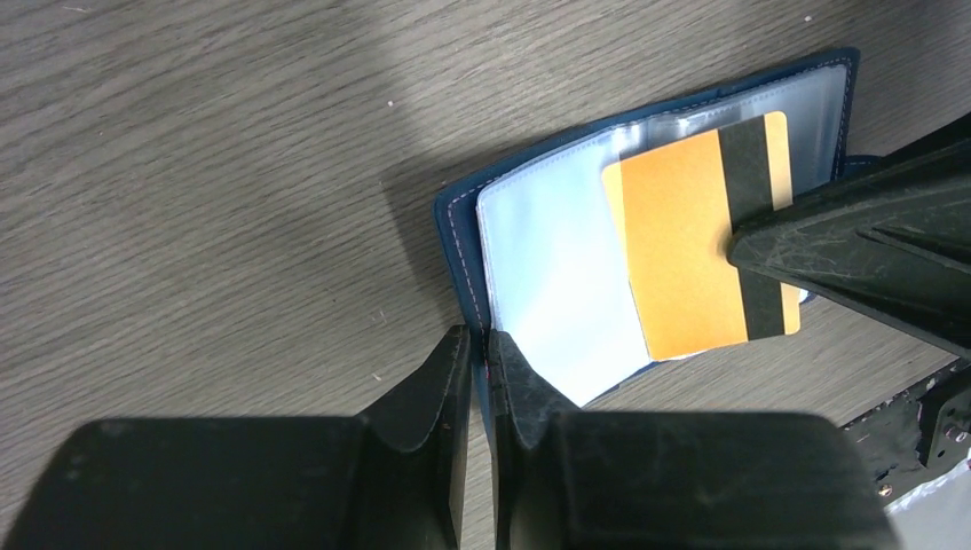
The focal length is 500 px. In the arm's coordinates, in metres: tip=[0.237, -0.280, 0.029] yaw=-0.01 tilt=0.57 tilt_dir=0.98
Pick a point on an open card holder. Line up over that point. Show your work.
Open card holder: pixel (550, 275)
Spot straight below the gripper: (460, 315)
Gap right in the image: about 0.028 m
Gap up in the image: about 0.013 m
Image right, in the arm's axes = (cos(yaw), sin(yaw)) = (cos(-0.01), sin(-0.01)) = (1.000, -0.010)
Image up, in the arm's axes = (-sin(yaw), cos(yaw)) = (0.010, 1.000)
Move = gap right * image right + gap up * image up = 0.028 * (1.000, -0.010) + 0.013 * (0.010, 1.000) = (0.028, 0.013) m
Target = tip + move = (0.237, -0.280) + (0.028, 0.013) = (0.265, -0.267) m
Length of the move = sqrt(0.028^2 + 0.013^2) = 0.031 m
Lined up to begin with (within 0.02 m)? 0.031 >= 0.02, so no
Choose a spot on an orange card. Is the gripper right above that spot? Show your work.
Orange card: pixel (687, 241)
Spot straight below the gripper: (460, 315)
Gap right in the image: about 0.075 m
Gap up in the image: about 0.022 m
Image right, in the arm's axes = (cos(yaw), sin(yaw)) = (cos(-0.01), sin(-0.01)) = (1.000, -0.010)
Image up, in the arm's axes = (-sin(yaw), cos(yaw)) = (0.010, 1.000)
Move = gap right * image right + gap up * image up = 0.075 * (1.000, -0.010) + 0.022 * (0.010, 1.000) = (0.075, 0.021) m
Target = tip + move = (0.237, -0.280) + (0.075, 0.021) = (0.312, -0.259) m
Length of the move = sqrt(0.075^2 + 0.021^2) = 0.078 m
Lined up (within 0.02 m)? 0.078 >= 0.02, so no
